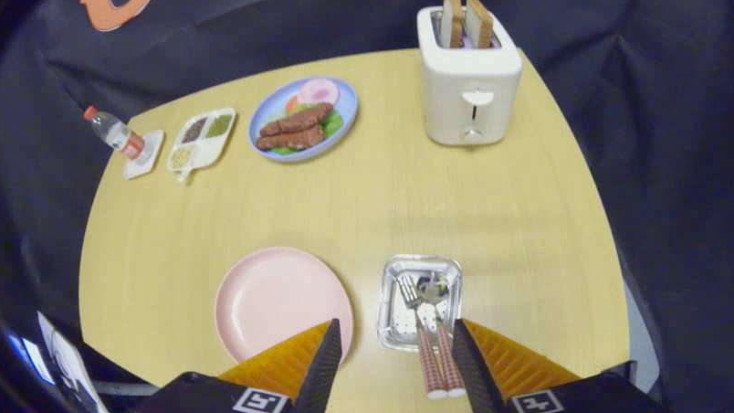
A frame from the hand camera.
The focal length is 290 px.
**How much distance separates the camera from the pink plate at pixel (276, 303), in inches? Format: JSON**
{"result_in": 14.5}

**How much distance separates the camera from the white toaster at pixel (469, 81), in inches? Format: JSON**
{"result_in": 11.8}

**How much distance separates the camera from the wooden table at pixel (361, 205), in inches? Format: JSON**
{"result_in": 16.5}

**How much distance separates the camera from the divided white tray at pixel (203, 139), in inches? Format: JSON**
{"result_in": 21.3}

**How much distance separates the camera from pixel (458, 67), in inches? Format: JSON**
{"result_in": 11.5}

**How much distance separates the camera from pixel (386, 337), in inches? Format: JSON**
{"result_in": 11.1}

